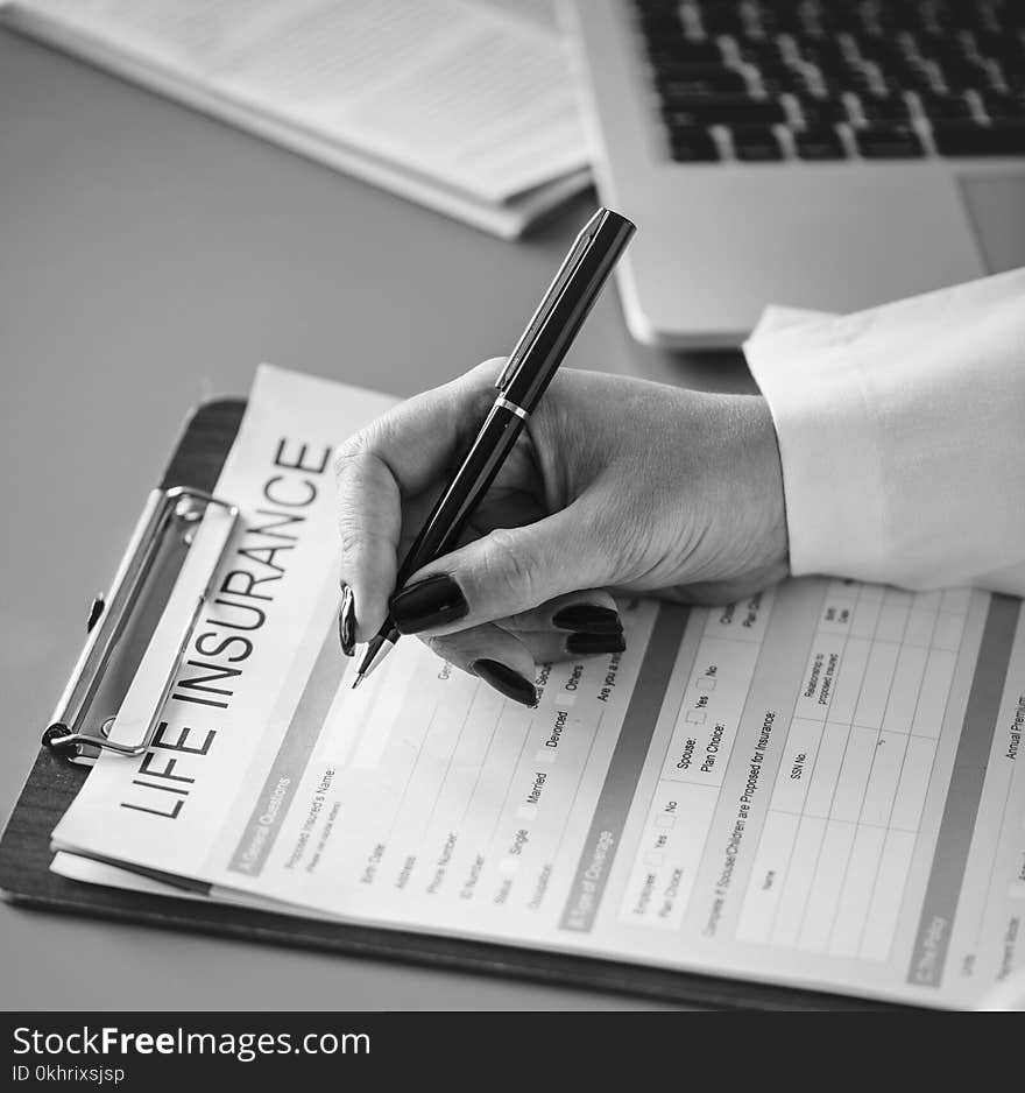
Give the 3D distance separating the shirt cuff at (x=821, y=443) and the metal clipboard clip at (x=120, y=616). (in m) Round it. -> 0.20 metres
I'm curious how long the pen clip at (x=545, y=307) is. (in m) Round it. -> 0.05 metres
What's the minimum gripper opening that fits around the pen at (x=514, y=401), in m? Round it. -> 0.01 metres
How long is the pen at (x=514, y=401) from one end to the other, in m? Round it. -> 0.14 metres
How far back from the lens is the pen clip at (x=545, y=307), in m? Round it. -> 0.54 metres
